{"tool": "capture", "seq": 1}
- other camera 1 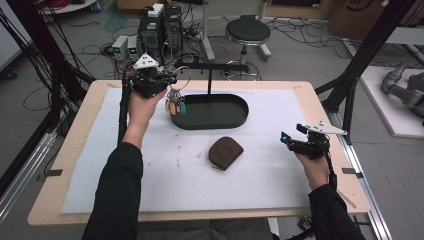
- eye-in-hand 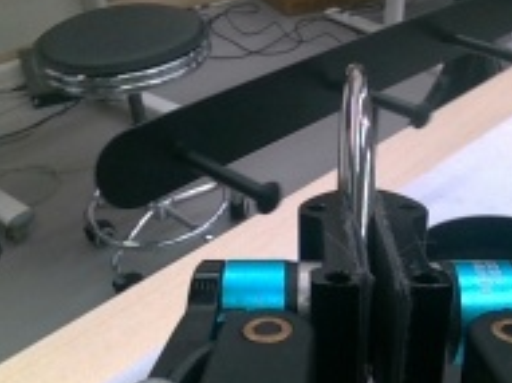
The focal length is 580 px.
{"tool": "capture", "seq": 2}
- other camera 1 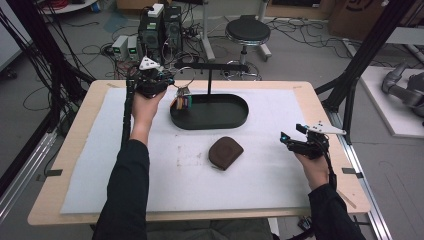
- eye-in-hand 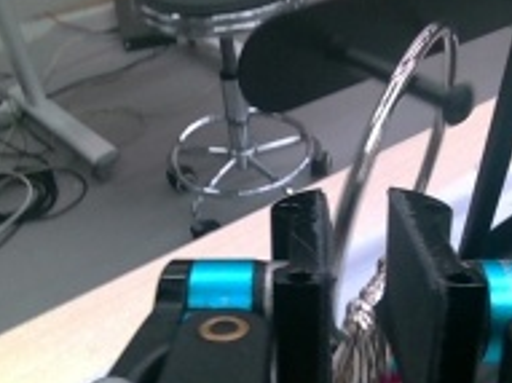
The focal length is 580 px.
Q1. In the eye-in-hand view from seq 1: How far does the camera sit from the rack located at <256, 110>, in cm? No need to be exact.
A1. 19

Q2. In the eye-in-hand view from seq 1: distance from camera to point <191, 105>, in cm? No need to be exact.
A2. 18

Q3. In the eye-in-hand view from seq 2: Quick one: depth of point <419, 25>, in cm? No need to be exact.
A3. 16

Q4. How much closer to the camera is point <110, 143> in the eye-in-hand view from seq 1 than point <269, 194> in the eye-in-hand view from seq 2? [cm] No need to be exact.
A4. 120

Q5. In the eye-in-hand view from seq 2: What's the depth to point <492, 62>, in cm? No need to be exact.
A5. 180

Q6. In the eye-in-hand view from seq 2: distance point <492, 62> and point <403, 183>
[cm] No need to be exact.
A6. 159

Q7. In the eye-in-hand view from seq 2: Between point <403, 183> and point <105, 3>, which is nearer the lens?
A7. point <403, 183>

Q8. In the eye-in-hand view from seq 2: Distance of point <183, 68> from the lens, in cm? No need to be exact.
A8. 192

